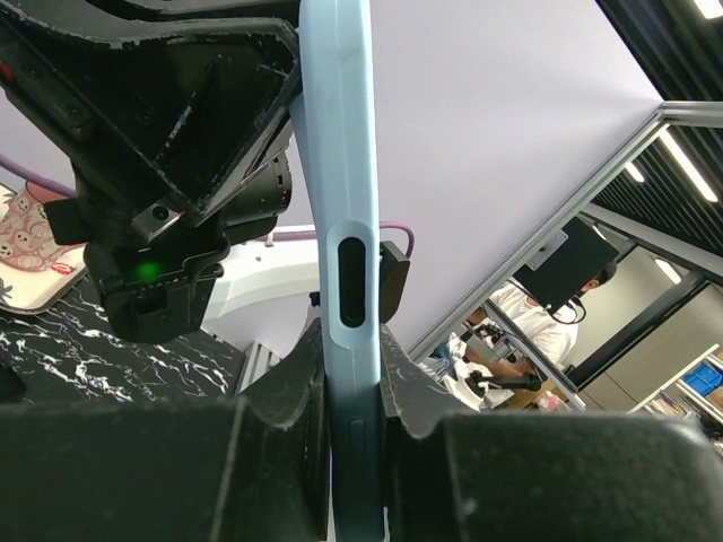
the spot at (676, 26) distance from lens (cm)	236.3
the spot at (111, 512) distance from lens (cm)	2.9
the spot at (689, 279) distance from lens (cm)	425.6
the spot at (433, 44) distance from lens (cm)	77.4
